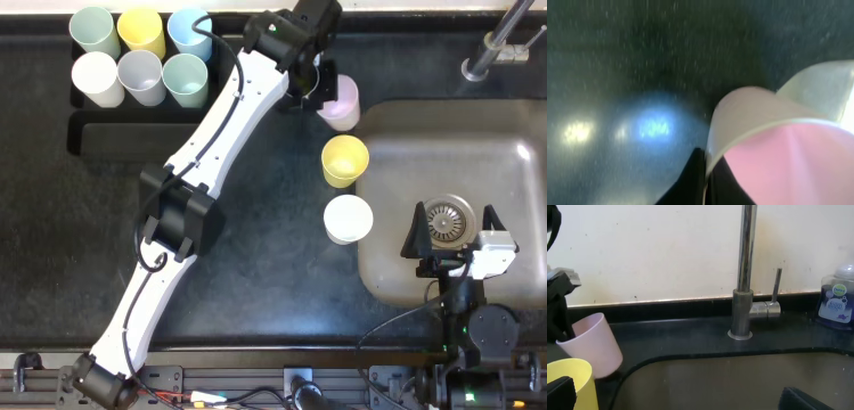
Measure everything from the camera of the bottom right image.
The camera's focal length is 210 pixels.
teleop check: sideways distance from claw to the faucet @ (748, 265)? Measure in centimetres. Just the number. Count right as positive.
11.8
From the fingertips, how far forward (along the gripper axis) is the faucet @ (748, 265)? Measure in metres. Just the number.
0.296
